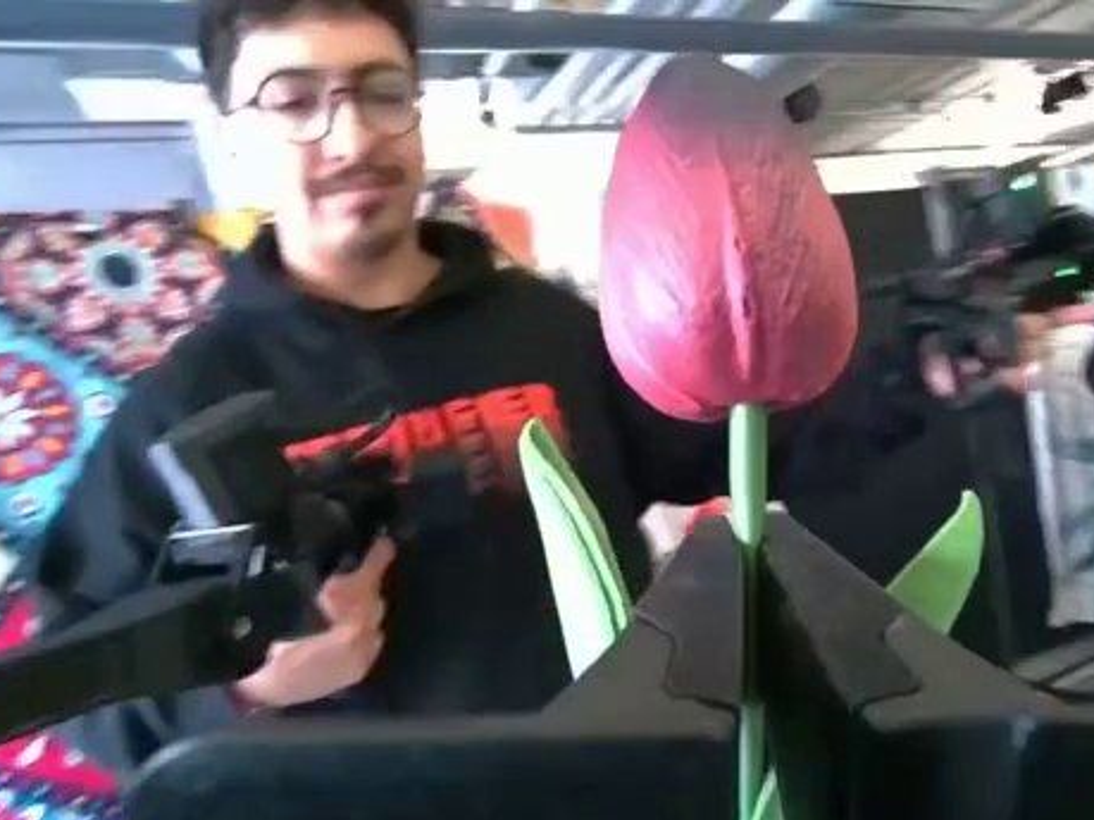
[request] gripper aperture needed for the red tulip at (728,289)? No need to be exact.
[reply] 3 centimeters
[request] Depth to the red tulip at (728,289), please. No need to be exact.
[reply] 10 centimeters
